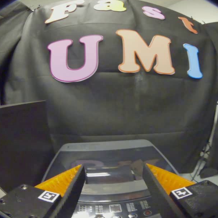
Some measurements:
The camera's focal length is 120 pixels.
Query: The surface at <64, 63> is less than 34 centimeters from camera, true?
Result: No.
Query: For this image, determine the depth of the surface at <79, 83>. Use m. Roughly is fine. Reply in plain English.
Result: The range from the camera to the surface at <79, 83> is 0.53 meters.
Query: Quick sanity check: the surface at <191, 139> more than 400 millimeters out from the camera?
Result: Yes.
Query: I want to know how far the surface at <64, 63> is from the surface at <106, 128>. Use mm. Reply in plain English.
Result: The straight-line distance between the surface at <64, 63> and the surface at <106, 128> is 430 millimeters.
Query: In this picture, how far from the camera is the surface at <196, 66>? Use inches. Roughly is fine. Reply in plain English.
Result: The distance between the lens and the surface at <196, 66> is 23 inches.
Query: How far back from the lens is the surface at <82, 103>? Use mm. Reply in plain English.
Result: The estimated depth of the surface at <82, 103> from the camera is 544 millimeters.
